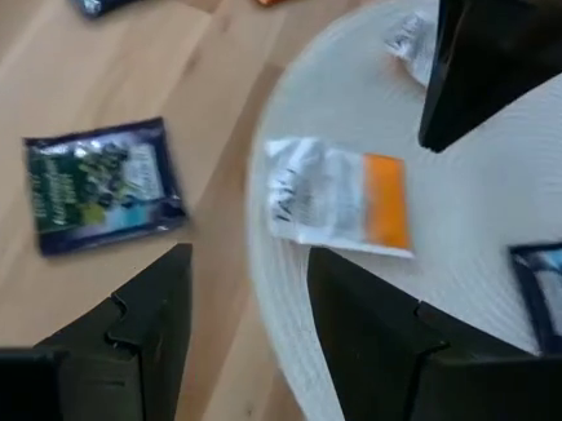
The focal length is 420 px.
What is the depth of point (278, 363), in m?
0.20
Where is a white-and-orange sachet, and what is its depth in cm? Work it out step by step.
Location: (341, 198)
Opposite edges: (268, 185), (406, 203)
Size in pixels = √((406 - 268)² + (203 - 185)²) = 139 px
Real size ≈ 7.7 cm
Depth = focal length · real size / size in pixels = 420 · 7.7 / 139 = 23.3 cm
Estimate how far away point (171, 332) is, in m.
0.08
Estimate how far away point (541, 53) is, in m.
0.16
